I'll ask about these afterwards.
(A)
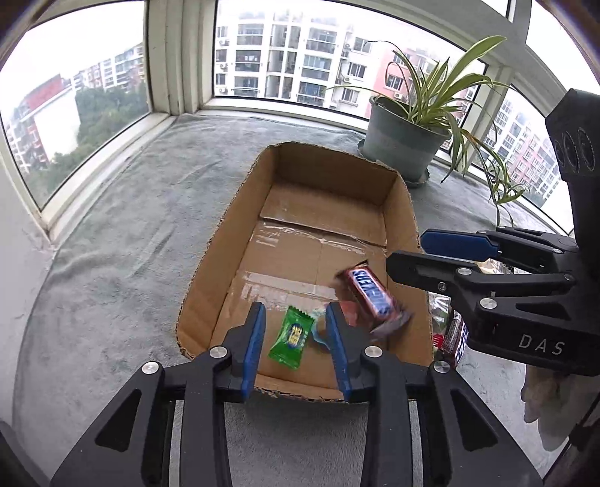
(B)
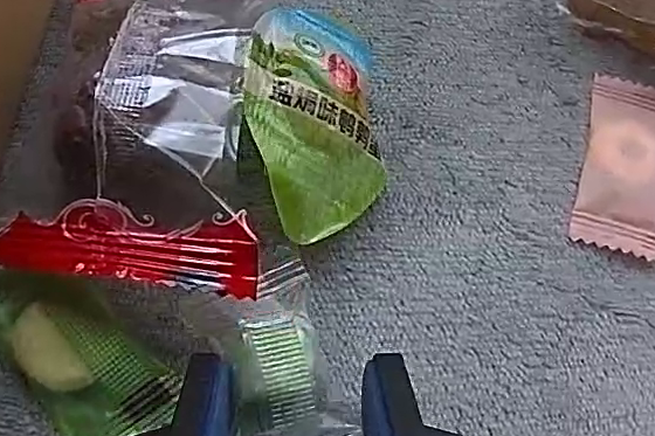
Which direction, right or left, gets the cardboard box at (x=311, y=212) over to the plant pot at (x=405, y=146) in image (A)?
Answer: right
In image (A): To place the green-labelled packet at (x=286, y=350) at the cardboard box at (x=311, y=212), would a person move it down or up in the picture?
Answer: up
